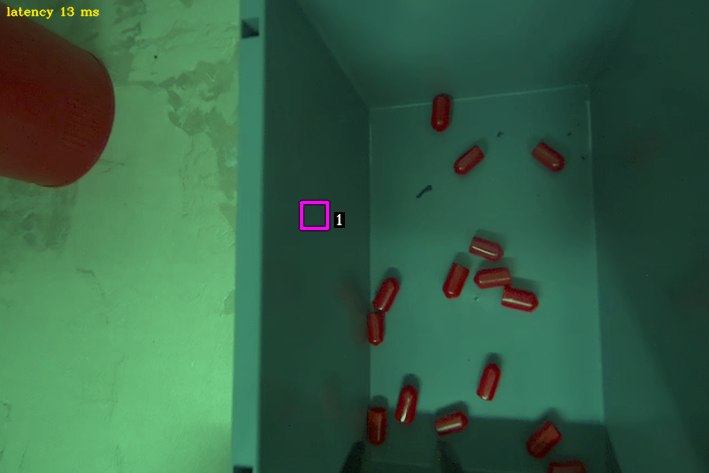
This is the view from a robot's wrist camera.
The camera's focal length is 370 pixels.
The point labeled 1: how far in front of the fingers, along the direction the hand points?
8.9 centimetres.
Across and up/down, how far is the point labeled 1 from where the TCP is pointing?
Left: 4.0 centimetres, up: 3.0 centimetres.
